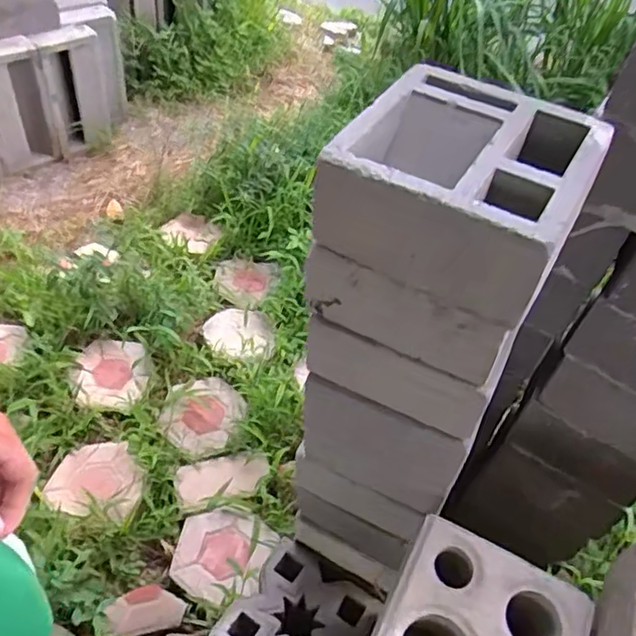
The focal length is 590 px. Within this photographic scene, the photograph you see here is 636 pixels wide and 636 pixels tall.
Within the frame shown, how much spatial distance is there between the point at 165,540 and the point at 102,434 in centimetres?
28.1

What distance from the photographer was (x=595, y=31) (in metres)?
2.284

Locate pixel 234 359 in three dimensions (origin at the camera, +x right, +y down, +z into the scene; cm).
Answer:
(-19.8, 9.8, 140.9)

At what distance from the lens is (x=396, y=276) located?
0.522m

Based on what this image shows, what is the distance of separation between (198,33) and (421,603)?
215.1 cm

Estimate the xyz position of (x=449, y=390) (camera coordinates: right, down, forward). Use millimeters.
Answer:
(131, 72, 589)

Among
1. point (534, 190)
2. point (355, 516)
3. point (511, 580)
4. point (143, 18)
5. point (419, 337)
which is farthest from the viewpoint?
point (143, 18)

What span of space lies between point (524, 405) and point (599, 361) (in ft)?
0.461

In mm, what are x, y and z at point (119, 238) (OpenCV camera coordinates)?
(-544, -218, 1625)

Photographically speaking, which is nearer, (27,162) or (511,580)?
(511,580)

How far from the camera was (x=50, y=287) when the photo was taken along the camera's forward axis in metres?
1.428

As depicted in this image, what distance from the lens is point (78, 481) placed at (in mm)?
1231

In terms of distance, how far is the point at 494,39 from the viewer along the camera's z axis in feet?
6.845

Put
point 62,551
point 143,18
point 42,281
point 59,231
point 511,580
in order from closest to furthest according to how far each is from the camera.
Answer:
point 511,580 → point 62,551 → point 42,281 → point 59,231 → point 143,18

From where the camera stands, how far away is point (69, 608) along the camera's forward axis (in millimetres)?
1013

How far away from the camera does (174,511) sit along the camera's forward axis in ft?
3.902

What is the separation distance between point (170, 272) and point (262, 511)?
673mm

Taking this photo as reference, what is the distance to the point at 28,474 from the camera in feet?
1.297

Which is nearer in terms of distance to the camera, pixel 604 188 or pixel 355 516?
pixel 604 188

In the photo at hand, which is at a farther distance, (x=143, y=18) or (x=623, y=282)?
(x=143, y=18)

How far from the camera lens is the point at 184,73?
2.226 metres

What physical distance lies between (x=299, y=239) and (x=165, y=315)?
419mm

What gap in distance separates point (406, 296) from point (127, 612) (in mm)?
852
